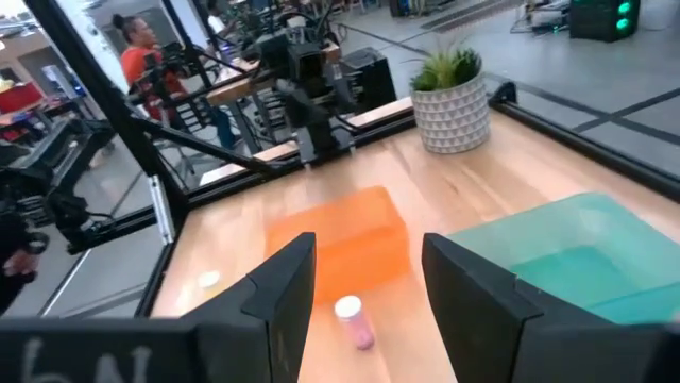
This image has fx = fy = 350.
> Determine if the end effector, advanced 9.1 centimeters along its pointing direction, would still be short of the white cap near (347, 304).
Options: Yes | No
Yes
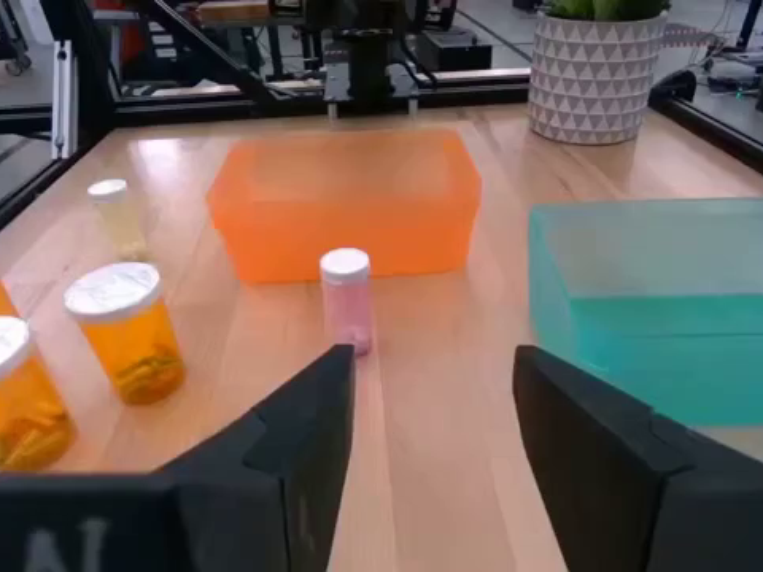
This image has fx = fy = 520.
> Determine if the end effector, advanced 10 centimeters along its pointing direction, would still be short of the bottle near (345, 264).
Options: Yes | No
Yes
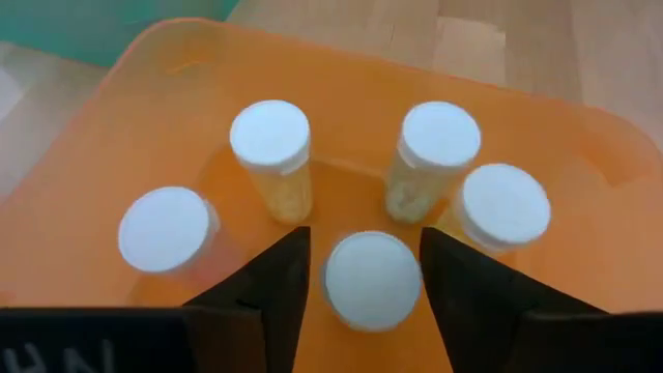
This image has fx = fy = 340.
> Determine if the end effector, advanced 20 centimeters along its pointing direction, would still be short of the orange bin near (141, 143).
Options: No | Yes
No
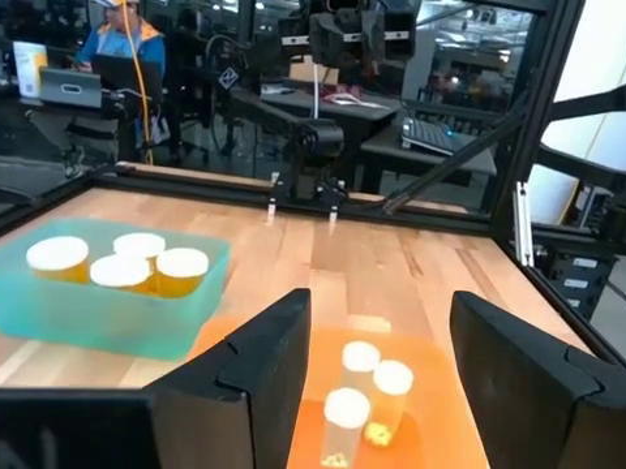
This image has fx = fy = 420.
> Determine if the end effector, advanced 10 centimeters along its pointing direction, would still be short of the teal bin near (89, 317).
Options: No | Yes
Yes
